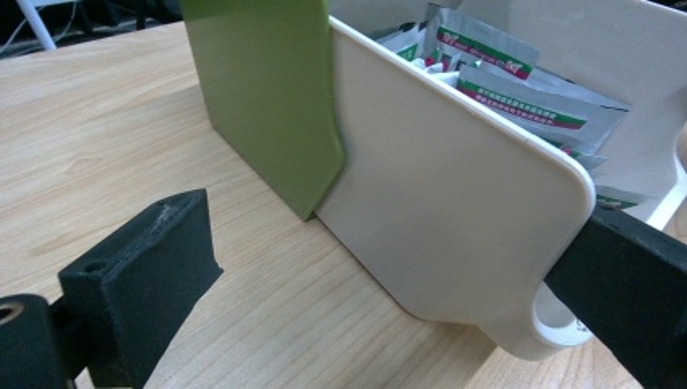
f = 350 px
[request] Find the distance between the spot at pixel <436, 292> and the camera. Give it in cm. Round it. Answer in JSON.
[reply] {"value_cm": 13}
[request] Could you estimate how far the green box at <268, 98> is from the camera? Give it in cm. Round it. Answer in JSON.
[reply] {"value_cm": 17}
[request] Need the closer of the spot at pixel <350, 115> and the spot at pixel <378, 299> to the camera. Answer in JSON.
[reply] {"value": "spot at pixel <350, 115>"}
[request] Judge whether the spot at pixel <431, 326> lies more than 40 centimetres away from the camera. Answer in JSON.
[reply] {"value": false}
[request] At what distance from the camera does the spot at pixel <149, 294> appear? Give it in cm. Round it. Answer in JSON.
[reply] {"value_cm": 6}
[request] If I'm looking through this camera, how far away is the spot at pixel <561, 282>? Give it in cm. Round it. Answer in JSON.
[reply] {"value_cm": 8}
[request] Quick check: how far is the green box at <268, 98> from the spot at pixel <561, 282>? Give it in cm. Round it. Answer in JSON.
[reply] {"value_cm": 14}
